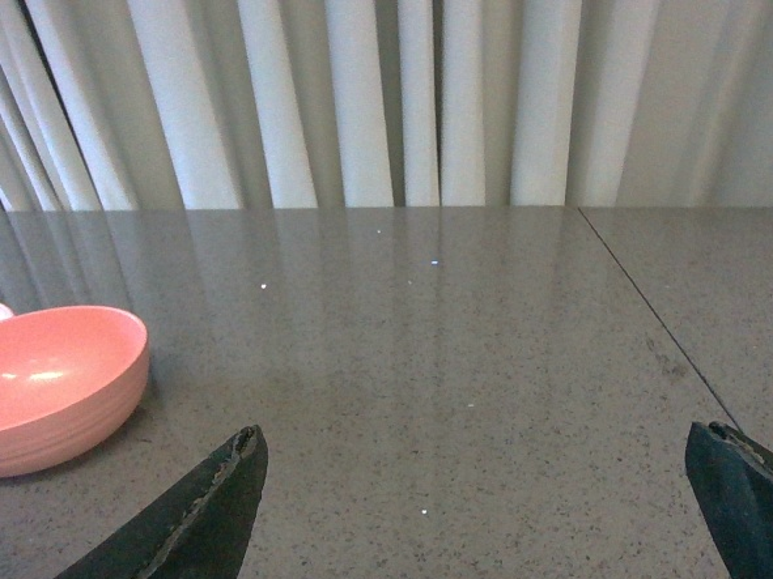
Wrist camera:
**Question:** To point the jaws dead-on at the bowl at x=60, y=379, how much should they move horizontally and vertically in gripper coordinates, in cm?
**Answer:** left by 26.4 cm and down by 15.2 cm

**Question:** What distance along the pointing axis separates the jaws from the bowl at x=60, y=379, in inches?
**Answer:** approximately 8.7 in

